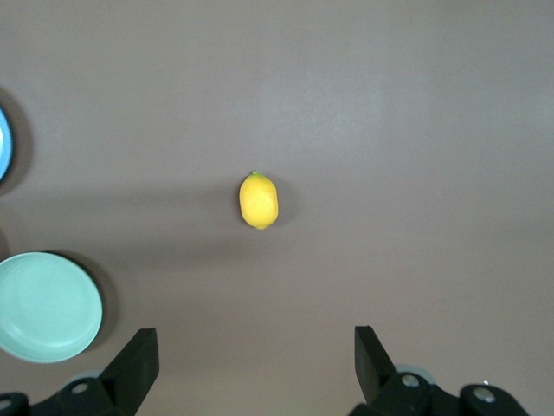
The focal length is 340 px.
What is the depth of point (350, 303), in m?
0.604
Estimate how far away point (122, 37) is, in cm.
50.9
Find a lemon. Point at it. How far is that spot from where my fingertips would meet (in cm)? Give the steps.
Where the fingertips would meet: pixel (257, 331), depth ≈ 16.4 cm
Lemon: pixel (259, 200), depth ≈ 51.1 cm
Ahead = object depth - fingertip depth = 51.1 - 16.4 = 34.7 cm
Right of the fingertips ≈ -1.9 cm
Down from the fingertips ≈ -7.3 cm
Straight-line distance = √(ahead² + right² + down²) = √(34.7² + (-1.9)² + (-7.3)²) = 35.5 cm
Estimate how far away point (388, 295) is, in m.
0.604
